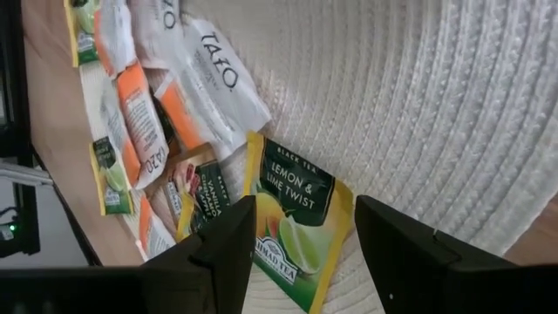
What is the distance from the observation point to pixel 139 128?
0.651 feet

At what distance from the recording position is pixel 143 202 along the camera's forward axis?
0.24 meters

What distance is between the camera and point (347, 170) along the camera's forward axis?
11.9cm

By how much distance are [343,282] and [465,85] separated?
92mm

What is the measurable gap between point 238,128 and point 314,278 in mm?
83

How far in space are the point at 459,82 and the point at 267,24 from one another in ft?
0.28

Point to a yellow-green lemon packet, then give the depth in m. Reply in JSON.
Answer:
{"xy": [292, 217], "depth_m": 0.134}

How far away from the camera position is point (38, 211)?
1.841ft

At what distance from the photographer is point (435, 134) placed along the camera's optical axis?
0.10 m

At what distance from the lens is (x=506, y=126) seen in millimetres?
84

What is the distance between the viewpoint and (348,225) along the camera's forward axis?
11.8 cm

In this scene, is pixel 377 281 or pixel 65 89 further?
pixel 65 89

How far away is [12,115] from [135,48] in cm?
43.1

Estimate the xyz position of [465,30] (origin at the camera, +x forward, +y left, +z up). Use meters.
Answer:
(0.087, -0.056, 0.040)

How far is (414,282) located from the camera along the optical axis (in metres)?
0.07

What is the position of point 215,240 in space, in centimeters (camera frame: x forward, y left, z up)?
(6.9, 1.7, -2.0)

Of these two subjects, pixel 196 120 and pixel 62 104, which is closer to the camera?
pixel 196 120

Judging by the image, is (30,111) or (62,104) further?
(30,111)
